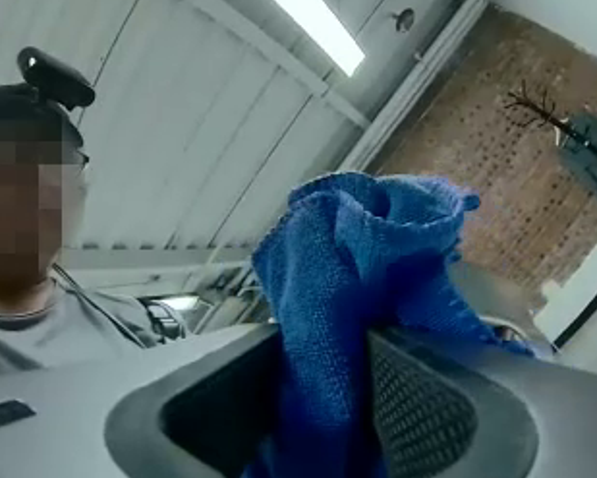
Estimate, in the real 3D scene, the distance from pixel (221, 155) to pixel (451, 66). ~2.52m
Estimate, in the real 3D scene, the distance from pixel (422, 109) to pixel (350, 66). ~1.32m
Estimate, in the real 3D scene, the distance from pixel (163, 229) to pixel (105, 233). ~0.49m
